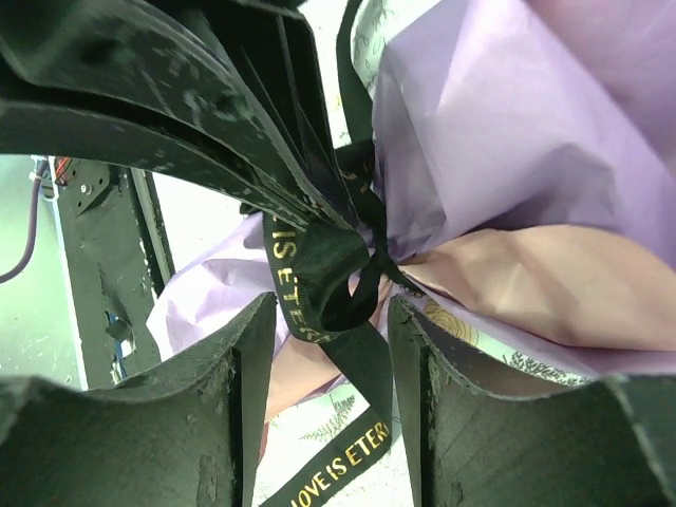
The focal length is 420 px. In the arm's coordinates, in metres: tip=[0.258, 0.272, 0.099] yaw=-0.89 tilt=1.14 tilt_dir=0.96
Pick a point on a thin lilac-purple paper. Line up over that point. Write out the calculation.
Thin lilac-purple paper: pixel (522, 116)
Going straight down, the gripper lands at: (330, 303)
Offset right in the picture ≈ 0.071 m
Offset up in the picture ≈ 0.037 m
Picture right, in the arm's axes = (cos(yaw), sin(yaw)) = (cos(-0.89), sin(-0.89)) = (0.629, -0.777)
Picture up, in the arm's axes = (-sin(yaw), cos(yaw)) = (0.777, 0.629)
Move = offset right × picture right + offset up × picture up = 0.071 × (0.629, -0.777) + 0.037 × (0.777, 0.629) = (0.073, -0.032) m
Goal = tip + move = (0.258, 0.272) + (0.073, -0.032) = (0.331, 0.240) m
Distance to move = √(0.073² + (-0.032)²) = 0.080 m
Already lined up (within 0.02 m)? 0.080 ≥ 0.02, so no
